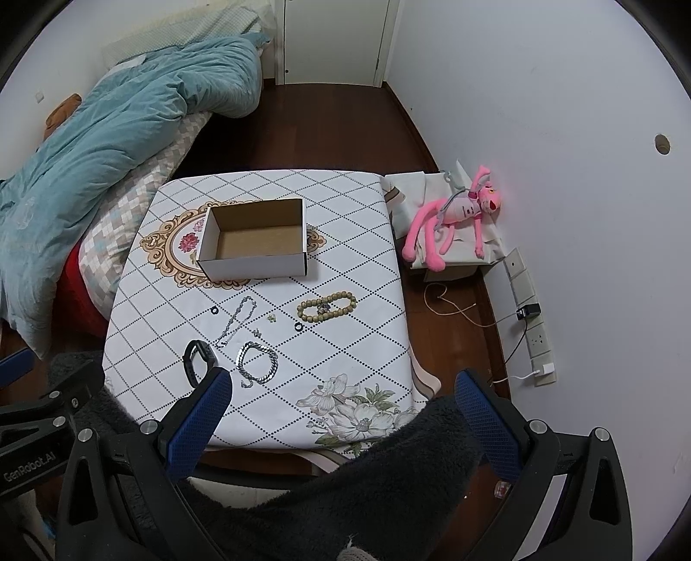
Of the surface at [211, 219] and the surface at [260, 149], the lower depth value goes to the surface at [211, 219].
Behind the surface at [540, 339], at a greater camera distance, sits the surface at [430, 316], by 31.5 cm.
Seen from the camera, the surface at [470, 259] lies at a depth of 83.2 cm.
